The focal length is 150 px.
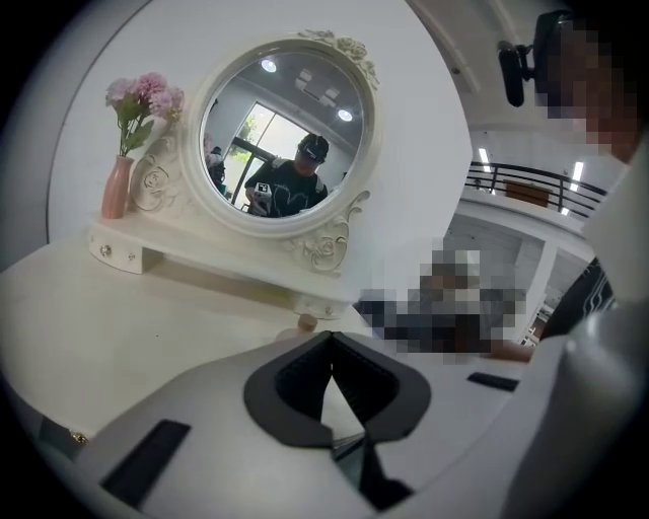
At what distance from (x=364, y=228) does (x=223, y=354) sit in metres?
0.529

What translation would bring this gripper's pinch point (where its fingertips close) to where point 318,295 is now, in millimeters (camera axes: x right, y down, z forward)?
(-27, 45, 291)

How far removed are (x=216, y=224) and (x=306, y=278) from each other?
11.57 inches

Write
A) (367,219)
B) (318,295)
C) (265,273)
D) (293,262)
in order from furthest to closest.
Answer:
(367,219) → (293,262) → (318,295) → (265,273)

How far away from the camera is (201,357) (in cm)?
17.5

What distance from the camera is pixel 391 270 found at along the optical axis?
0.711 meters

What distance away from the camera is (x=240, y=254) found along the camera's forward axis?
38.5cm

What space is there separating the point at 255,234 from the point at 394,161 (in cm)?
53.9

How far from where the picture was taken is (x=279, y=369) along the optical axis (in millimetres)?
60

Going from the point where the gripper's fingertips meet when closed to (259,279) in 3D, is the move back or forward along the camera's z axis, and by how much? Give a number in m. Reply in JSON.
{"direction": "forward", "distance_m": 0.220}

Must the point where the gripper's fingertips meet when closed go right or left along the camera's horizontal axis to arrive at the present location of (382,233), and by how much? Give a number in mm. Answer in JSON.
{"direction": "right", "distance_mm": 219}

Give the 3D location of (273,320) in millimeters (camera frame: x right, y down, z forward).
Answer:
(-129, 153, 348)

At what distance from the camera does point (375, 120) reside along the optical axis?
0.378 meters

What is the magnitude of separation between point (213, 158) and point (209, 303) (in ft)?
1.177

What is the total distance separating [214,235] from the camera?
347 millimetres

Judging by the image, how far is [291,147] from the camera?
374 millimetres

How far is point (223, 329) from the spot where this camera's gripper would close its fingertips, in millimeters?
263

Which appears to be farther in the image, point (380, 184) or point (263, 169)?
point (380, 184)

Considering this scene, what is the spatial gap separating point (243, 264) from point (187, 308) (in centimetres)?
15.8

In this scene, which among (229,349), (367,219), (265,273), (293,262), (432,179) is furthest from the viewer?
(432,179)

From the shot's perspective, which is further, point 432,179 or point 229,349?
point 432,179

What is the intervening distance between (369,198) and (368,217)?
0.223 feet

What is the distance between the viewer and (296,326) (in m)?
0.372

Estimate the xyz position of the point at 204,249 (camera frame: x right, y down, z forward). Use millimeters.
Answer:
(-282, -20, 301)

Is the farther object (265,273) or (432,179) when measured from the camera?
(432,179)

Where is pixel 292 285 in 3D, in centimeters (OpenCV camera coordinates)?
(-8.2, 6.6, 36.6)

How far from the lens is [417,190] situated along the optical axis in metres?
0.588
